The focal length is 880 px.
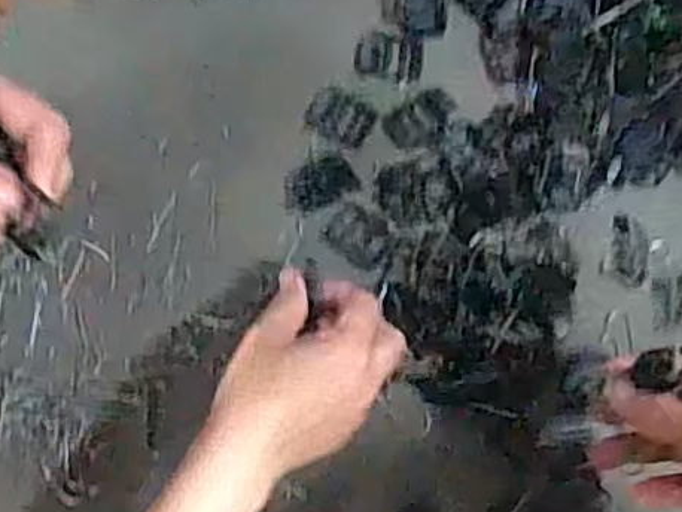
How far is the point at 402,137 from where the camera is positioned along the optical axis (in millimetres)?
544

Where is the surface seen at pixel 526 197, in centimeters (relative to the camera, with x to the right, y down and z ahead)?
(10.9, -3.3, 52.9)

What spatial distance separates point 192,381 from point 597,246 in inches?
9.86

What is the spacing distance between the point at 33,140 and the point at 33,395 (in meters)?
0.197

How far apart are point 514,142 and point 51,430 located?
32.4 centimetres

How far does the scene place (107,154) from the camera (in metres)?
0.549

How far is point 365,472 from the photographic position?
1.656ft

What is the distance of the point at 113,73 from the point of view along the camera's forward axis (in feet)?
1.819

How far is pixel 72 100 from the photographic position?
54.9 cm

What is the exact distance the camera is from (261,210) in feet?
1.776

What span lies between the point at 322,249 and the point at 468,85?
0.431 feet

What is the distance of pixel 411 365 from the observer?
513 mm

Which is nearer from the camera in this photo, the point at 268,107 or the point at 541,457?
the point at 541,457

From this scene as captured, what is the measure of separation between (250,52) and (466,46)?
5.15 inches

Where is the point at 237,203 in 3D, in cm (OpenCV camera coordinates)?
(-6.3, -3.1, 54.4)

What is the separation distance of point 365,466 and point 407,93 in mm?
226

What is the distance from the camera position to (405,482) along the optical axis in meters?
0.506

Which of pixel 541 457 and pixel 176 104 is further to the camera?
pixel 176 104

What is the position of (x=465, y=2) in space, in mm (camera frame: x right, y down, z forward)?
(75, -150, 556)

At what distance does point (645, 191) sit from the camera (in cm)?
52.9
